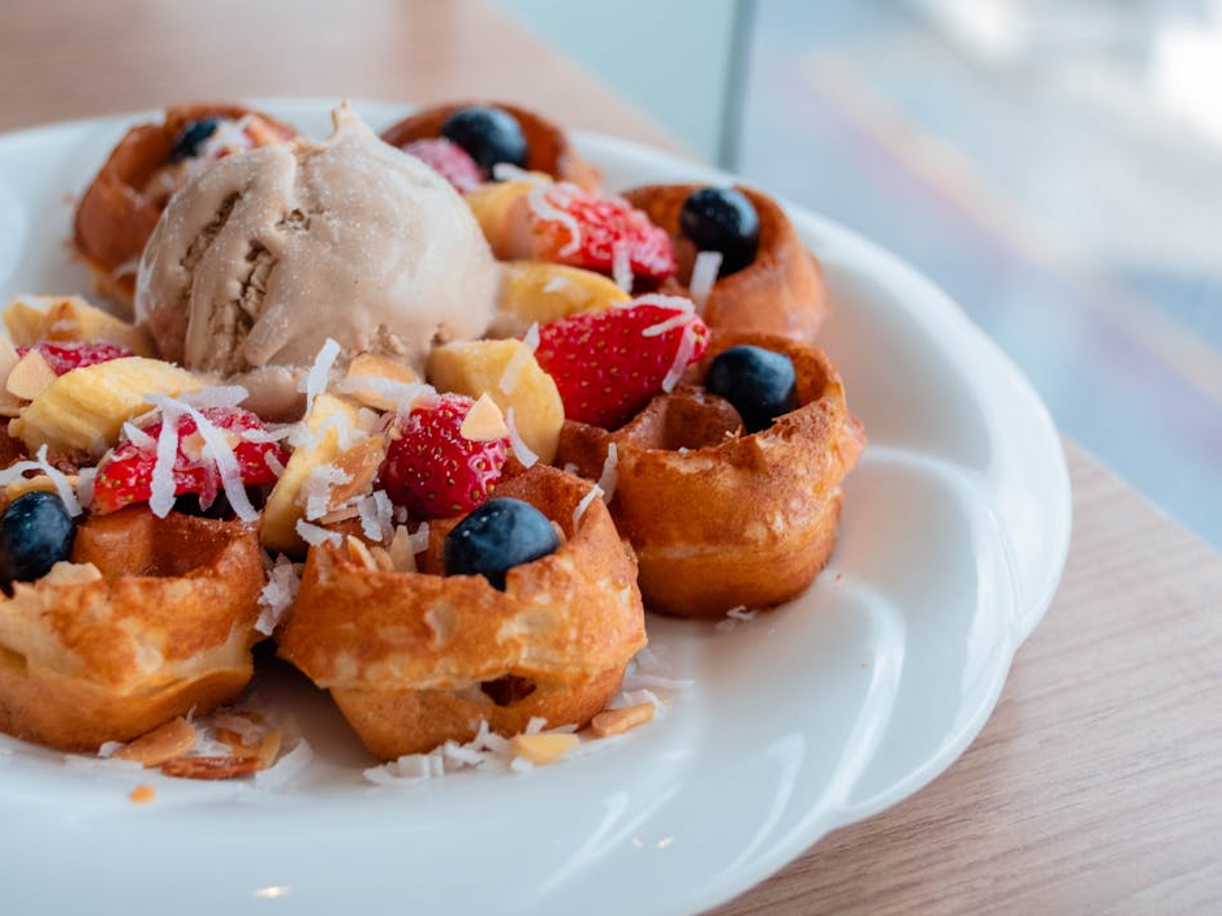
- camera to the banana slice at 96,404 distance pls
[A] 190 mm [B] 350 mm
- [B] 350 mm
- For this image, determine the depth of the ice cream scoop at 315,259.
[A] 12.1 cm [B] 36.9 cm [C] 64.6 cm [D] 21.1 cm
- [B] 36.9 cm
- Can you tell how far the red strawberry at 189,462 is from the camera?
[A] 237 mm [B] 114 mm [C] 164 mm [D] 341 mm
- [D] 341 mm
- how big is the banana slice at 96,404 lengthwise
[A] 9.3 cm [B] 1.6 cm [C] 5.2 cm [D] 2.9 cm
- [D] 2.9 cm
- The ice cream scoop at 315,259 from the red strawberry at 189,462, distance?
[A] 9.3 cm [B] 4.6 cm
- [B] 4.6 cm
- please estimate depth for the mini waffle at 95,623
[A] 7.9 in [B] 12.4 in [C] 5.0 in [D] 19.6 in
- [B] 12.4 in
